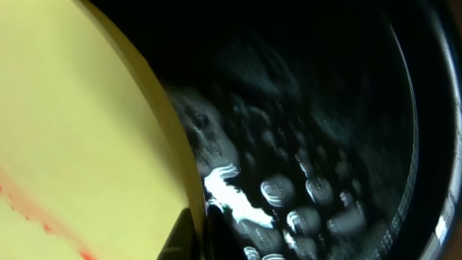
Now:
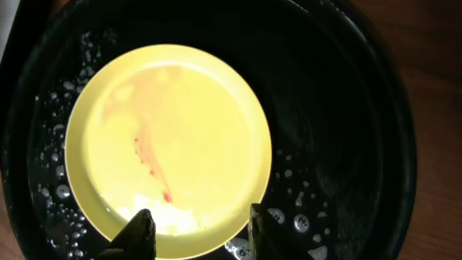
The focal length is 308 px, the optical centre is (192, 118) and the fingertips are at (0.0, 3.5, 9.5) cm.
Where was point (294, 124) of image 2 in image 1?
[256, 64]
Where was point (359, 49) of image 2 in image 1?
out of view
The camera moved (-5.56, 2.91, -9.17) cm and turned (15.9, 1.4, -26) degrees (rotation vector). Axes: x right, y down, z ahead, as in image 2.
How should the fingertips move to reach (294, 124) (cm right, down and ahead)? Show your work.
In image 1: (256, 64)
Lens distortion: small
With the camera's turn undone = (256, 64) rotated by (-15.9, -1.4, 26) degrees = (247, 179)
Parallax in y = 179 - 124 = 55 px
Pixels from centre = 179 - 118 = 61 px
Depth = (focal length * move down - pixels from centre * move ahead) / parallax = (308 * 2.91 - 61 * (-9.17)) / 55 = (896.28 - (-559.37)) / 55 = 1455.65 / 55 = 26.5 cm
Right of the camera = (x - centre x) * depth / focal length = (294 - 192) * 26.5 / 308 = 8.8 cm
Down from the camera = (y - centre y) * depth / focal length = (124 - 118) * 26.5 / 308 = 0.5 cm
Offset = (right, down, depth) - fingertips = (8.8, 0.5, 26.5) - (0.0, 3.5, 9.5) = (8.8, -3.0, 17.0) cm
Between the fingers? no
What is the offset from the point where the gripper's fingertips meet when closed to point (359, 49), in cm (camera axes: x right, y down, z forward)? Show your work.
In image 1: out of view, so can't triangulate
Estimated depth ~ 24.3 cm
Right of the camera = (x - centre x) * depth / focal length = (359 - 192) * 24.3 / 308 = 13.2 cm
Down from the camera = (y - centre y) * depth / focal length = (49 - 118) * 24.3 / 308 = -5.4 cm
Offset = (right, down, depth) - fingertips = (13.2, -5.4, 24.3) - (0.0, 3.5, 9.5) = (13.2, -8.9, 14.8) cm
Between the fingers? no
